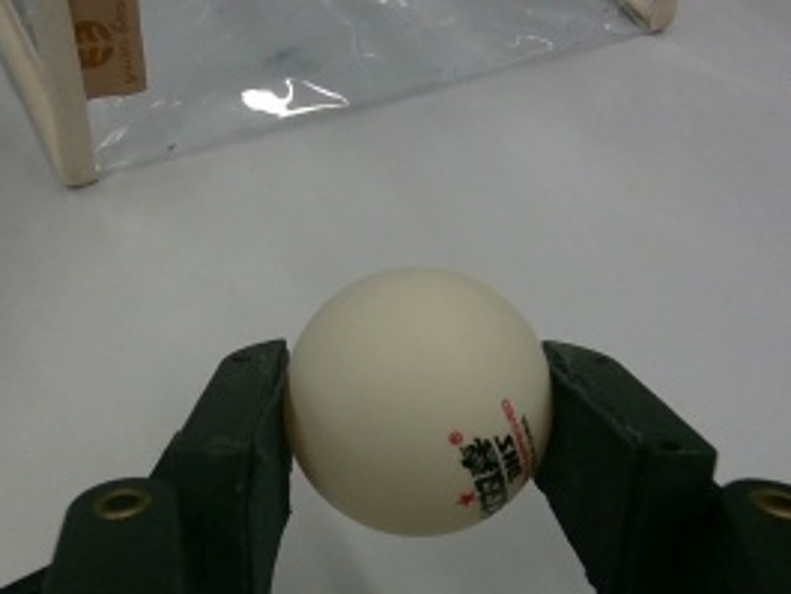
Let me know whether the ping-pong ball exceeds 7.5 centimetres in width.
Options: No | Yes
No

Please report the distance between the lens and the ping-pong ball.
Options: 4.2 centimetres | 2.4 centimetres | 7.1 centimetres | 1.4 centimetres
7.1 centimetres

